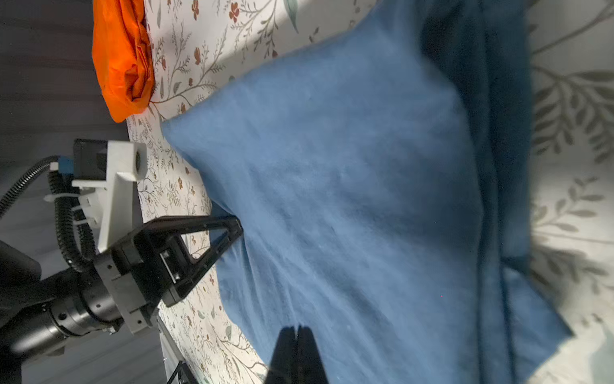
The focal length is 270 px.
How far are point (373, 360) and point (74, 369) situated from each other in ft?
2.650

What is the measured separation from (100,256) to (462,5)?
0.250 m

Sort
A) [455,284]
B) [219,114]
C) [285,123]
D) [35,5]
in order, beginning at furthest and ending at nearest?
[35,5]
[219,114]
[285,123]
[455,284]

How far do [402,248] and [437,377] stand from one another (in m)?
0.057

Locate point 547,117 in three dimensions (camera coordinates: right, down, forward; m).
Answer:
(0.082, -0.024, 0.094)

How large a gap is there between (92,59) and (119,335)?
606 mm

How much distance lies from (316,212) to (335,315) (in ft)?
0.189

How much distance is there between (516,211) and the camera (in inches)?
4.09

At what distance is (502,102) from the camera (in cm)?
10.0

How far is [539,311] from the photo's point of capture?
0.104 meters

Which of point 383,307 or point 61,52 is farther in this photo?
point 61,52

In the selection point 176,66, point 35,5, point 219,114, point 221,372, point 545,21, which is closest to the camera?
point 545,21

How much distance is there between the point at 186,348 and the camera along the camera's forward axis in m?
0.531

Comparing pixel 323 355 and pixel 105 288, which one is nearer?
pixel 323 355

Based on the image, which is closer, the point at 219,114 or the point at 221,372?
the point at 219,114

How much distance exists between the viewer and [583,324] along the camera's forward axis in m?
0.099

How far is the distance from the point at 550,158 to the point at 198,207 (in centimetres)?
33.6

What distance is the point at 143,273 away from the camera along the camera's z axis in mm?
208

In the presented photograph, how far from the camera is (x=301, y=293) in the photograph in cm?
18.6

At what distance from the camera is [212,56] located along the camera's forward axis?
25.0 centimetres

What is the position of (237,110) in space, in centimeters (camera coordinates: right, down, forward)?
(-4.8, -5.3, 18.5)

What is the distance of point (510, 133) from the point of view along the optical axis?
100mm

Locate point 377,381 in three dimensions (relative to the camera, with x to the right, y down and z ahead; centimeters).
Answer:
(3.7, 9.4, 14.6)
